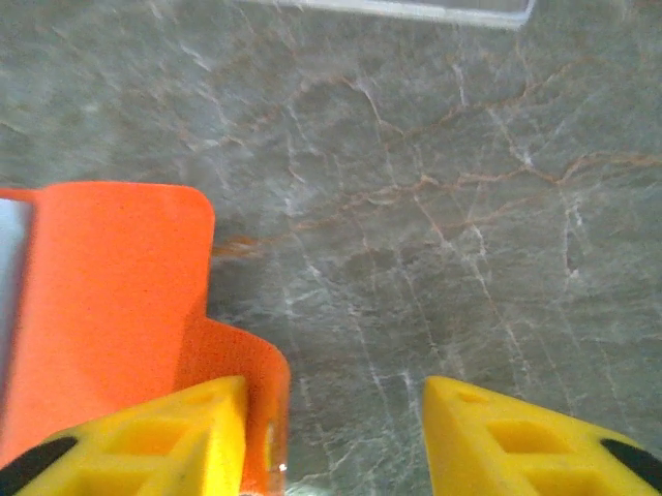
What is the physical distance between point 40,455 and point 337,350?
0.06 meters

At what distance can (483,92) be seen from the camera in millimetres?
107

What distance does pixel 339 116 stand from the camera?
0.11 meters

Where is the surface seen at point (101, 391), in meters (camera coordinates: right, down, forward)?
(-0.059, 0.037, 0.101)

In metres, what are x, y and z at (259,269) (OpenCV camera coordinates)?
(-0.021, 0.007, 0.112)

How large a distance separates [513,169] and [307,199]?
2.15 inches

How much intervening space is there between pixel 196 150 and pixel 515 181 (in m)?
0.09

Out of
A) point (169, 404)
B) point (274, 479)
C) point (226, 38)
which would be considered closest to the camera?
point (169, 404)

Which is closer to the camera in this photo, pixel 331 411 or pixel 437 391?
pixel 437 391

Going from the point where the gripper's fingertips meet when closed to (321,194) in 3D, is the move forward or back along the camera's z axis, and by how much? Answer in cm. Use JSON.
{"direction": "forward", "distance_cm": 1.8}

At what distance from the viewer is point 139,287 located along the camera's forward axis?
0.10 m

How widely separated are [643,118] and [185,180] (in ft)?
0.40

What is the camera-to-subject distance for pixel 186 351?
101 mm

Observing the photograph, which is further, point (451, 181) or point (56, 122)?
point (56, 122)

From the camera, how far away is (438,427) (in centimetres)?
8.3

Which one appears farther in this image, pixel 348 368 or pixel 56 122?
pixel 56 122

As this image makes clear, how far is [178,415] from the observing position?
0.234 ft

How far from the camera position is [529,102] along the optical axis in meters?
0.10

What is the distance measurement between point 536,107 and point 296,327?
8.5 cm

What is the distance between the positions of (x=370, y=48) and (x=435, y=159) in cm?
3.8

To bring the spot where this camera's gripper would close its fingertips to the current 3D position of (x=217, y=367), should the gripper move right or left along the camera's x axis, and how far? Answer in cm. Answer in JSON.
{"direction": "left", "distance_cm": 3.0}

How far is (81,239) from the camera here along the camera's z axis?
0.352 ft

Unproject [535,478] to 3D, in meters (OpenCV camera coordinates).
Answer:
(0.029, 0.034, 0.058)

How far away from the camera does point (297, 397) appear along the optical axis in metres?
0.11

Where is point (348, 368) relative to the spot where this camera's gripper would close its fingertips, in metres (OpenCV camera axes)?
(0.003, -0.003, 0.011)

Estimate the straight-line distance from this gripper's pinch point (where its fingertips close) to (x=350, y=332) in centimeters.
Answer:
1.8

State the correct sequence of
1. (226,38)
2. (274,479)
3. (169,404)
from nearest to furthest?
(169,404)
(274,479)
(226,38)
